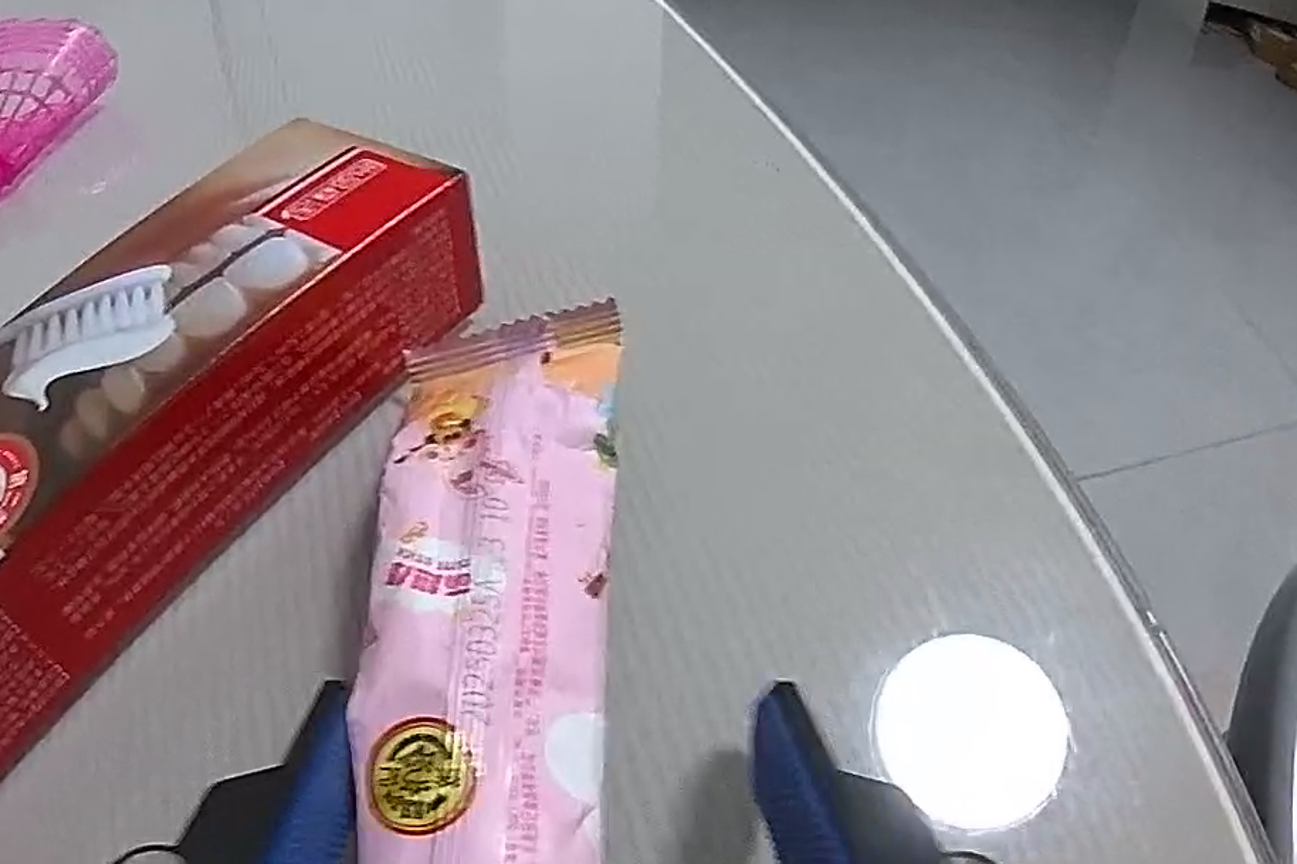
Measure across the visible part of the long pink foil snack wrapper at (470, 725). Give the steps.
Physical span ≈ 3.3 cm
Opposite edges: (348, 724), (603, 728)
Apparent span = √((603 − 348)² + (728 − 724)²) = 255 px
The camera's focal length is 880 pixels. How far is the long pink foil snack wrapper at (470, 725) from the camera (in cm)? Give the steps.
Depth = focal length × physical span ÷ apparent span = 880 × 3.3 ÷ 255 = 11.4 cm
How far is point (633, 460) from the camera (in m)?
0.162
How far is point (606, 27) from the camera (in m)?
0.279
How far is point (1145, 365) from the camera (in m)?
1.192
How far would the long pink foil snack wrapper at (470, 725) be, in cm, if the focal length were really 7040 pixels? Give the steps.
Depth = focal length × physical span ÷ apparent span = 7040 × 3.3 ÷ 255 = 91.1 cm
